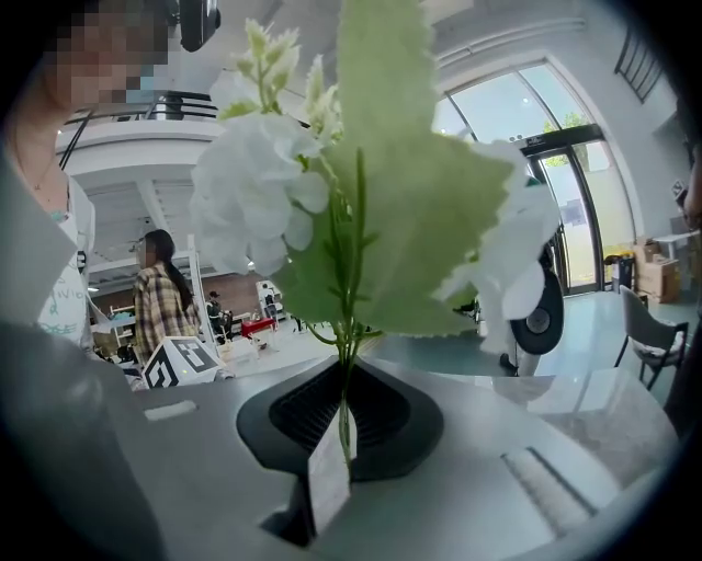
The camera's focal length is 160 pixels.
What's the additional depth of the surface at (x=199, y=294) compared with the surface at (x=483, y=386) (mm)? Use a full sentence.
=> In this image, the surface at (x=199, y=294) is behind the surface at (x=483, y=386) by roughly 642 mm.
distance from the surface at (x=483, y=386) to the surface at (x=199, y=294) (mm)? Reply in plain English.
=> Straight-line distance, the surface at (x=483, y=386) to the surface at (x=199, y=294): 1642 mm.
